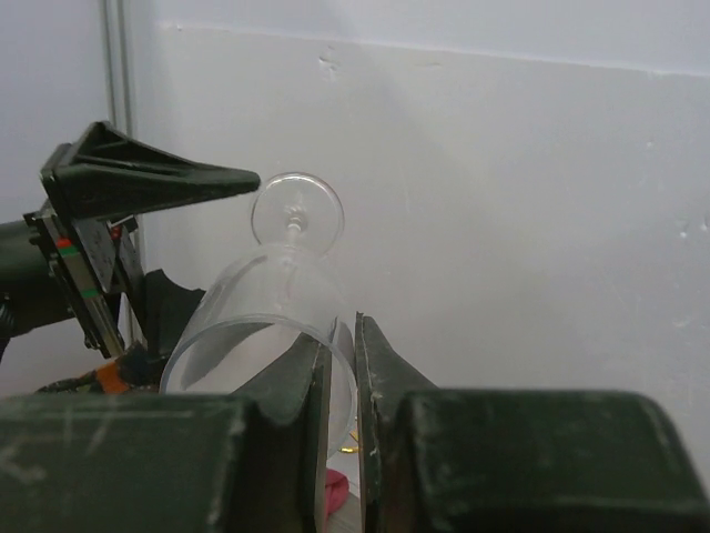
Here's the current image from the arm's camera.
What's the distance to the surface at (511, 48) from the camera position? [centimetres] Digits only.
40.1
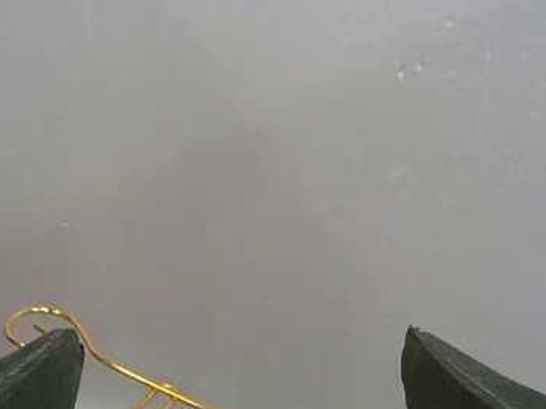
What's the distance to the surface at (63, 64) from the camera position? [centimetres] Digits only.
53.4
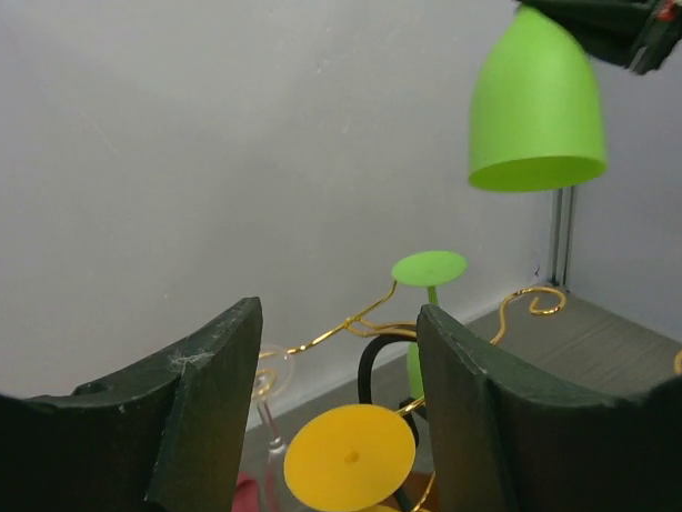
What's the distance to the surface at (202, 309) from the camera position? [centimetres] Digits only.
57.1
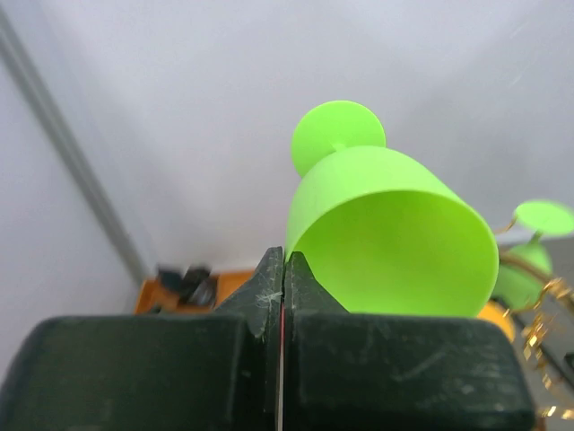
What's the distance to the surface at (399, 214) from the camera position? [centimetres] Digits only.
17.6
